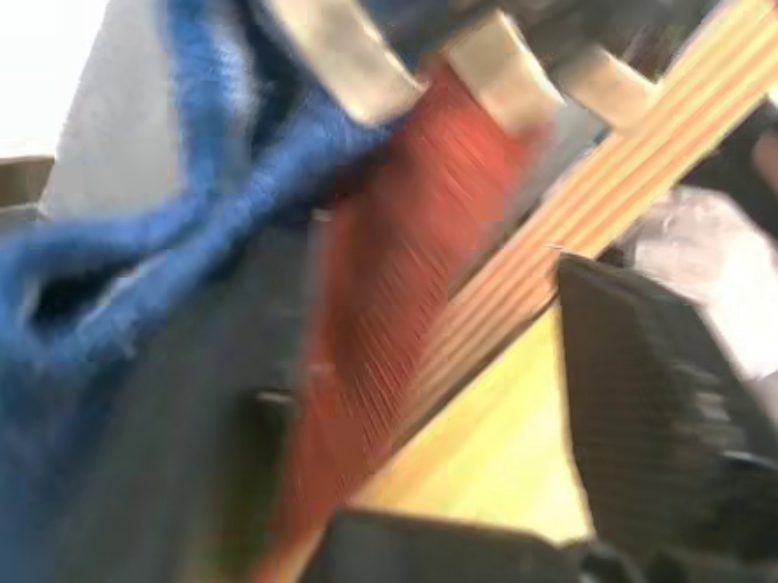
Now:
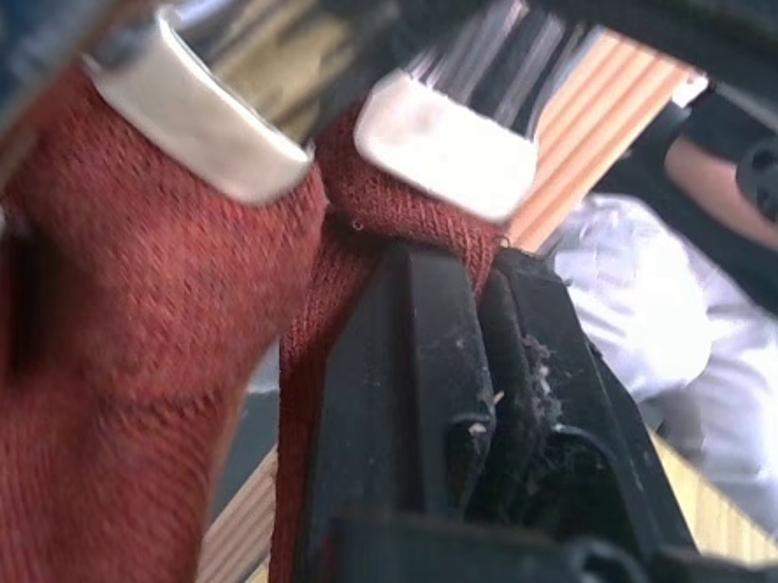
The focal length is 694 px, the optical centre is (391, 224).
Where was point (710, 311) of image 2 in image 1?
out of view
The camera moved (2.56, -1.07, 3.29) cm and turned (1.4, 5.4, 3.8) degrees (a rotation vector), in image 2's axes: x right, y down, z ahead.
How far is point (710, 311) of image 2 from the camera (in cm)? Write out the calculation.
Match in image 1: out of view, so can't triangulate
Depth by eye ≈ 93.2 cm
